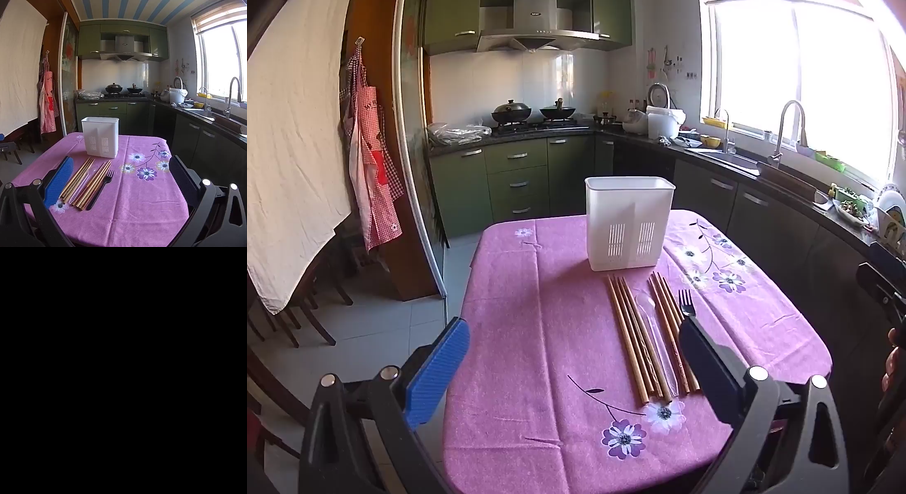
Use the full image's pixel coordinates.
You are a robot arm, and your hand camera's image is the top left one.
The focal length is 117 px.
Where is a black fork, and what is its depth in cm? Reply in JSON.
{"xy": [102, 187], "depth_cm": 32.0}
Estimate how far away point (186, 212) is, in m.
0.206
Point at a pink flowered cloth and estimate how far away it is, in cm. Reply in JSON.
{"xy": [135, 199], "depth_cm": 27.6}
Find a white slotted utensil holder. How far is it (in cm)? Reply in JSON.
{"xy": [101, 137], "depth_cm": 44.7}
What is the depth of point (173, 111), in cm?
119.6
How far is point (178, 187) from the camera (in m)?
0.297
